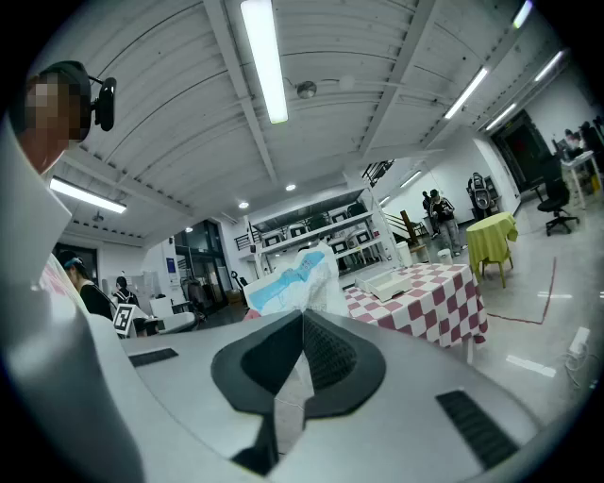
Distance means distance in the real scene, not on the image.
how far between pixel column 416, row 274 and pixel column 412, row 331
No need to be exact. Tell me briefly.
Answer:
Around 40 centimetres.
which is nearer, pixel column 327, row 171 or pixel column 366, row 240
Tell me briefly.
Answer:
Pixel column 366, row 240, I think.
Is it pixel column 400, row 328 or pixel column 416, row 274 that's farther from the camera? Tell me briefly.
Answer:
I think pixel column 416, row 274.
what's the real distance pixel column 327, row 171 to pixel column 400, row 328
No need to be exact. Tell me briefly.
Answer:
Somewhere around 302 centimetres.
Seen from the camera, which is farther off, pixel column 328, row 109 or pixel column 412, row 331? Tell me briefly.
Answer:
Pixel column 328, row 109 is the farther one.
